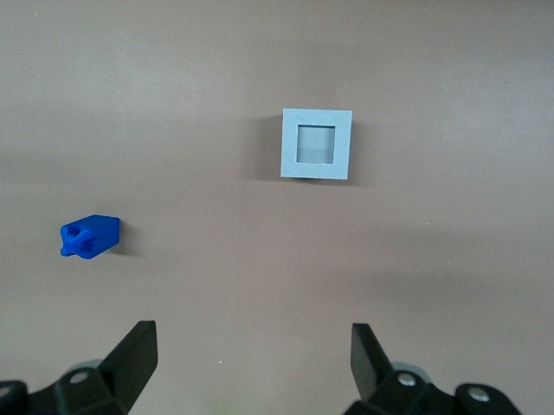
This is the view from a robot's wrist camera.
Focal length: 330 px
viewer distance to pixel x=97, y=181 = 21 inches
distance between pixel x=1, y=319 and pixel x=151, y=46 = 22 inches
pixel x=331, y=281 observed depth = 22 inches
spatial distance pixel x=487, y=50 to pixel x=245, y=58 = 14 inches
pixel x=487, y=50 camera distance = 19 inches
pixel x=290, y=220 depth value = 21 inches
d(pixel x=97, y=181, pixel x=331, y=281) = 17 inches
